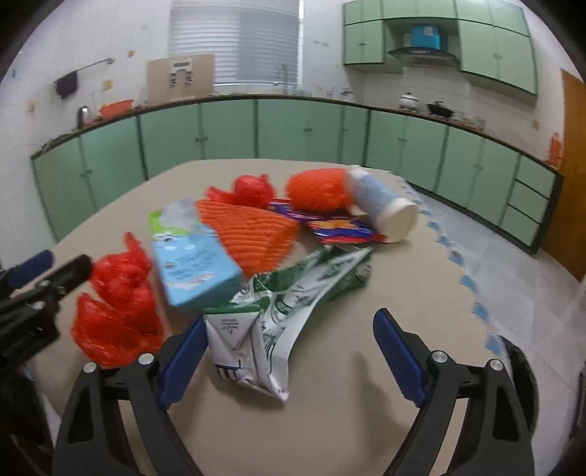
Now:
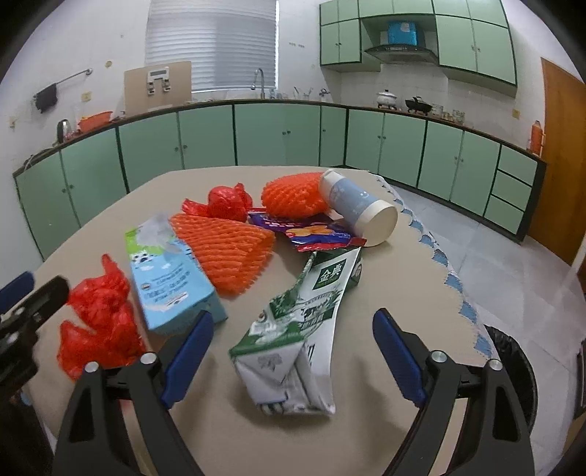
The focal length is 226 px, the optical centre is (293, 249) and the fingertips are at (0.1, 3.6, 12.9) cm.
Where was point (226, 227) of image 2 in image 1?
[251, 214]
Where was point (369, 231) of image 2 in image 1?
[389, 228]
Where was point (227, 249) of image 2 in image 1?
[252, 235]
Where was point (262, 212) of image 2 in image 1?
[285, 203]
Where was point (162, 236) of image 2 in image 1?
[187, 219]
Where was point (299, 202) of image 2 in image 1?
[323, 195]
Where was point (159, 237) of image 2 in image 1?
[184, 219]
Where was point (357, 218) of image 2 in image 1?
[379, 213]
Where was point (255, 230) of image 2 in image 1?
[279, 218]
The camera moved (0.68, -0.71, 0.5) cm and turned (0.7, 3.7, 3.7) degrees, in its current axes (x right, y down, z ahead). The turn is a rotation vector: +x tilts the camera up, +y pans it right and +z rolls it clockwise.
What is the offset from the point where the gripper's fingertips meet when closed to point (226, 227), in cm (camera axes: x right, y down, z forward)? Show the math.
In image 1: (251, 214)
Lens distortion: small
Without the rotation = (251, 214) rotated by (-0.7, -3.7, -3.7) degrees = (234, 220)
Disparity in x = 234 - 226 = 8 px, too small to triangulate
Depth ≈ 20.2 cm
Right of the camera ≈ -6.2 cm
Down from the camera ≈ -2.0 cm
From the fingertips = (right, down, depth) - fingertips = (-6.2, -2.0, 20.2) - (0.1, 3.6, 12.9) = (-6.3, -5.6, 7.3) cm
Between the fingers? no
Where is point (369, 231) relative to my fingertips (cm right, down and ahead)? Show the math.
In image 1: (389, 228)
Lens distortion: small
Without the rotation = (389, 228) rotated by (-0.7, -3.7, -3.7) degrees = (371, 226)
Disparity in y = 226 - 231 = -5 px, too small to triangulate
Depth ≈ 20.8 cm
Right of the camera ≈ 7.3 cm
Down from the camera ≈ -1.7 cm
From the fingertips = (right, down, depth) - fingertips = (7.3, -1.7, 20.8) - (0.1, 3.6, 12.9) = (7.2, -5.3, 7.9) cm
Between the fingers? no
